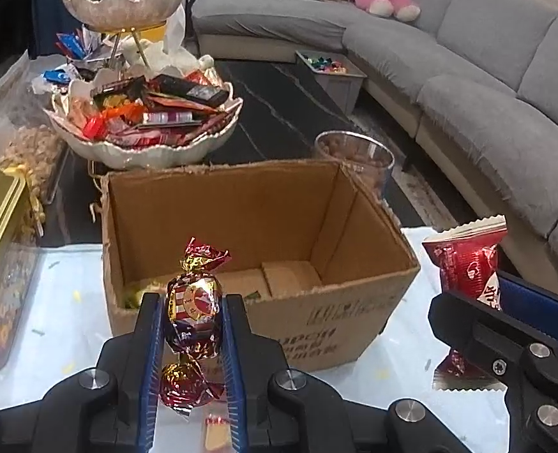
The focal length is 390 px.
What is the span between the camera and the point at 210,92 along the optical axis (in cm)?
53.9

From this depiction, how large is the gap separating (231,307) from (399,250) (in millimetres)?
240

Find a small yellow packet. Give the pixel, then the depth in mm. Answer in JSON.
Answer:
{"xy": [219, 436], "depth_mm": 301}

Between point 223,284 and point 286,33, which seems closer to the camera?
point 223,284

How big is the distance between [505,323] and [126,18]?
545mm

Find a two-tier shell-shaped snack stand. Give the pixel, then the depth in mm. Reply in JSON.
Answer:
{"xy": [145, 117], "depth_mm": 469}

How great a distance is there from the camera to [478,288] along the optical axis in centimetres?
12.4

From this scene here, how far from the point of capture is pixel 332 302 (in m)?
0.275

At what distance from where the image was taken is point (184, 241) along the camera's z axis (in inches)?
15.28

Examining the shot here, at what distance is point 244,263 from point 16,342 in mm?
265

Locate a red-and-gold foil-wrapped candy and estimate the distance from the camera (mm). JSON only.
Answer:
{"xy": [193, 305], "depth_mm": 109}

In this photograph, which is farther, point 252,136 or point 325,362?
point 252,136

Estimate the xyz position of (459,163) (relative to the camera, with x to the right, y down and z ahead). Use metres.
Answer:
(0.595, -0.189, 1.168)

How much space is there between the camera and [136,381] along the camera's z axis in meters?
0.077

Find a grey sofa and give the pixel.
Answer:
(548,104)

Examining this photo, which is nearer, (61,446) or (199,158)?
(61,446)

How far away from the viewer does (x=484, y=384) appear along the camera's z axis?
0.122m

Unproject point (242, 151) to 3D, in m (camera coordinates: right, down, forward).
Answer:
(-0.061, -0.128, 0.664)

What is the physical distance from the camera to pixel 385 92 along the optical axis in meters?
1.539

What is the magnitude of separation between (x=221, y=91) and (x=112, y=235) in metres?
0.325

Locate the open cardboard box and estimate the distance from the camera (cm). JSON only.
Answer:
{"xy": [331, 321], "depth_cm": 29.7}

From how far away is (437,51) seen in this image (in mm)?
1568
